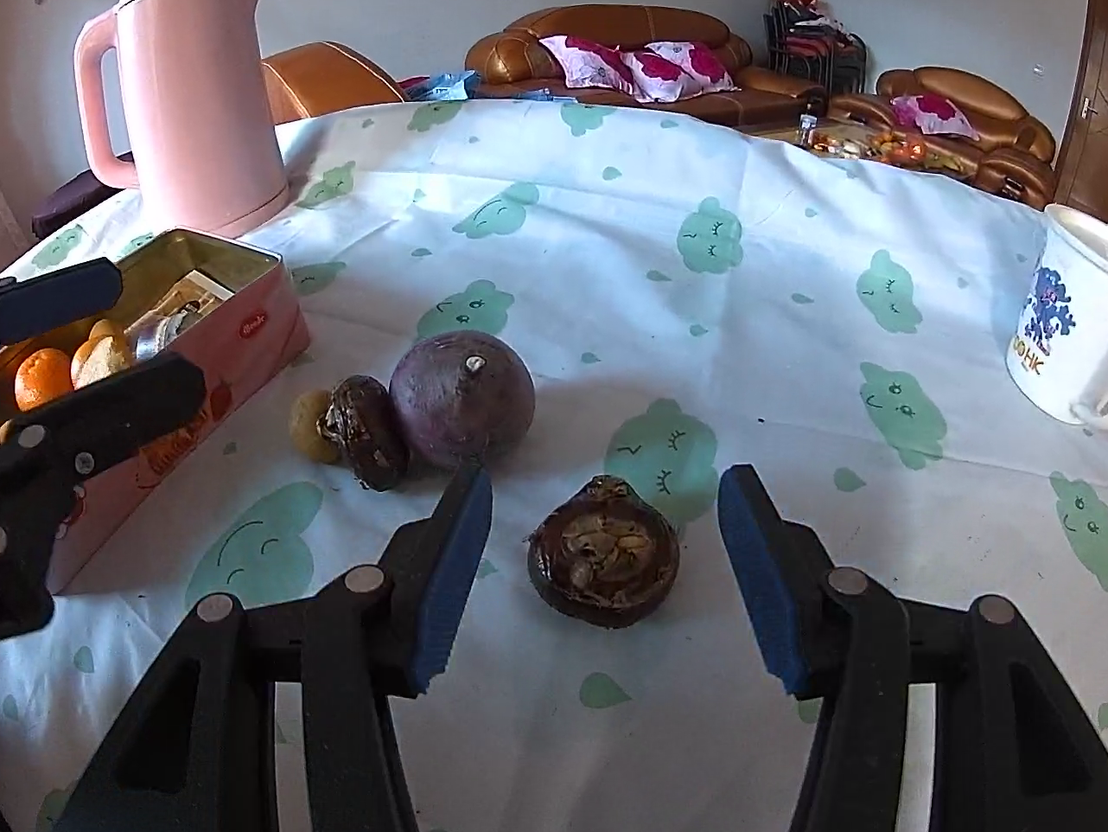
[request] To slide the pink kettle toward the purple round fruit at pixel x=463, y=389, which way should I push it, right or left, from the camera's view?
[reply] Right
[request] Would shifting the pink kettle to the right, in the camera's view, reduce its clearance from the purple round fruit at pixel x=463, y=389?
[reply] Yes
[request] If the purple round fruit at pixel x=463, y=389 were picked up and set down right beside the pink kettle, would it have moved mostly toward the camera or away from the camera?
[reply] Away from the camera
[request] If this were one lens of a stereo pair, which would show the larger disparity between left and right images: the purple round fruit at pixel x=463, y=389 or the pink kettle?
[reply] The purple round fruit
